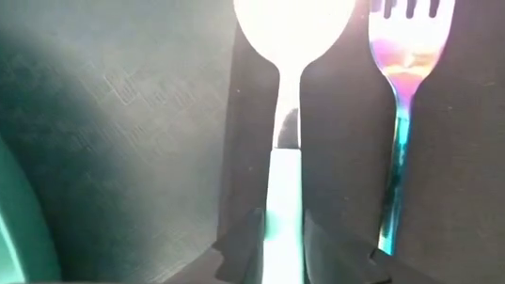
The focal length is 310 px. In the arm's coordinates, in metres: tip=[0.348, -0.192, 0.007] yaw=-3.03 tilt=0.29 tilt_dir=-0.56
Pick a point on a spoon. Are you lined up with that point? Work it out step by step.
Spoon: pixel (284, 141)
Going straight down, the gripper lands at: (286, 220)
Error right in the picture: about -0.001 m
Error up in the picture: about 0.027 m
Picture right, in the arm's axes = (cos(yaw), sin(yaw)) = (cos(-3.03), sin(-3.03)) = (-0.994, -0.111)
Picture up, in the arm's axes = (-sin(yaw), cos(yaw)) = (0.111, -0.994)
Move = error right * picture right + error up * picture up = -0.001 * (-0.994, -0.111) + 0.027 * (0.111, -0.994) = (0.004, -0.027) m
Goal = tip + move = (0.348, -0.192) + (0.004, -0.027) = (0.352, -0.219) m
Distance to move = sqrt(0.004^2 + (-0.027)^2) = 0.027 m
Lined up (within 0.02 m)? 0.027 >= 0.02, so no
